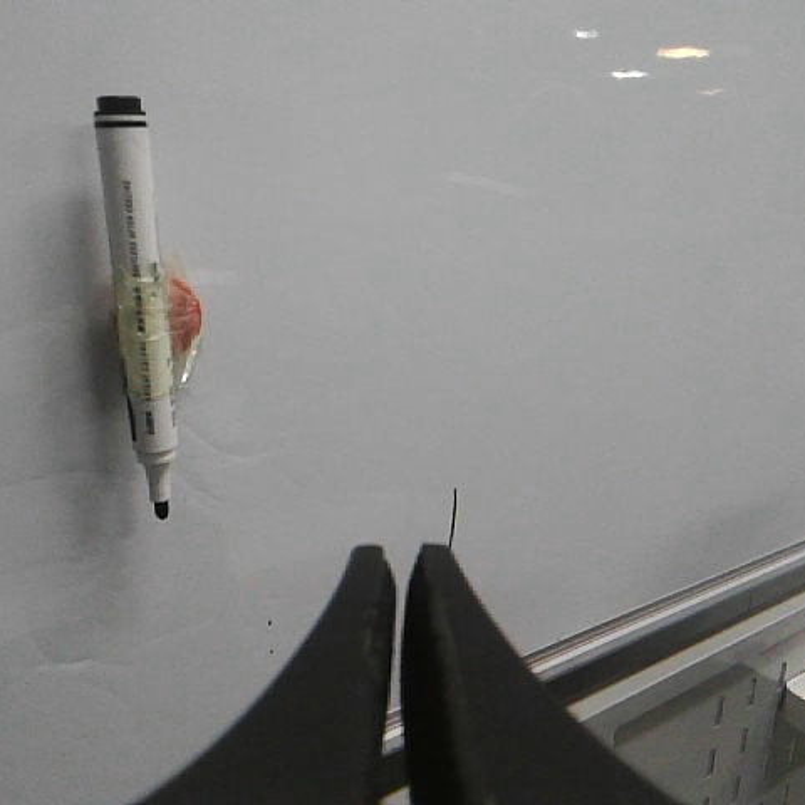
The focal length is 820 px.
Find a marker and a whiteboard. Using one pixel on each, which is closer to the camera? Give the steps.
Marker: at (141, 292), depth ≈ 25.7 cm
Whiteboard: at (519, 259), depth ≈ 37.4 cm
Depths: 25.7 < 37.4
Closer: marker
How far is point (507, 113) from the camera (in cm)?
35.5
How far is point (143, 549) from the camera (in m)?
0.299
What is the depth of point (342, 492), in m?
0.344
